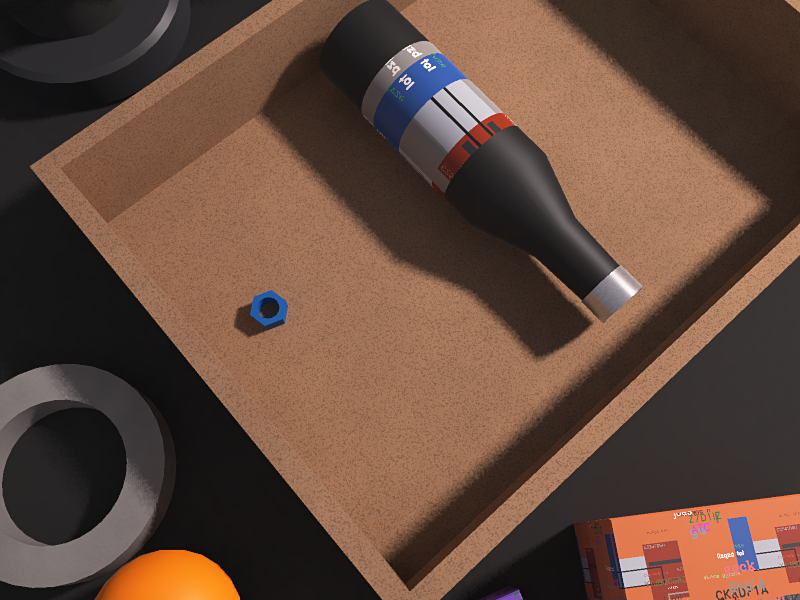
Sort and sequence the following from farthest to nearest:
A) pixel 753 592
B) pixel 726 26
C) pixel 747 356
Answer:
1. pixel 726 26
2. pixel 747 356
3. pixel 753 592

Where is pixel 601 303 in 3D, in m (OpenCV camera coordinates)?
(0.111, 0.002, 0.421)

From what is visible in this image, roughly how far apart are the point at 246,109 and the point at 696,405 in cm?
32.7

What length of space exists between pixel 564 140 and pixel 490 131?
8.8 centimetres

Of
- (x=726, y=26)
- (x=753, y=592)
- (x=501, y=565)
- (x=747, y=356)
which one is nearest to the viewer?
(x=753, y=592)

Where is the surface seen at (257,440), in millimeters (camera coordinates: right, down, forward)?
(-67, 66, 361)

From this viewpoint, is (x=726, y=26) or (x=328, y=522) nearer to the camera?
(x=328, y=522)

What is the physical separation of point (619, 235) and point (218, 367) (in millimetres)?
258

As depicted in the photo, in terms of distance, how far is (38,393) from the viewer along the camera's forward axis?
417mm

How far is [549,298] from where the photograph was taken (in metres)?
0.462

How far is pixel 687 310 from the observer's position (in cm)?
46.2

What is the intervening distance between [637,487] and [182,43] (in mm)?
400

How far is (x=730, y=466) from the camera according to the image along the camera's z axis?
0.437 meters

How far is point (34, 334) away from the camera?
0.451 m

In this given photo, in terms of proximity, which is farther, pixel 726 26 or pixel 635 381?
pixel 726 26

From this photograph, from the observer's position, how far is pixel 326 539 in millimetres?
420

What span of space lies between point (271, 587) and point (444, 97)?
286mm

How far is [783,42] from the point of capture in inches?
18.31

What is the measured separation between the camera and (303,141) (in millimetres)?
491

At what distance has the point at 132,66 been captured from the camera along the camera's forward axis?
1.565 feet

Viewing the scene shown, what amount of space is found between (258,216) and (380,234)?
0.077 meters

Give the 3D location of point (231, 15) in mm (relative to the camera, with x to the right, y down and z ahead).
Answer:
(-115, -194, 523)
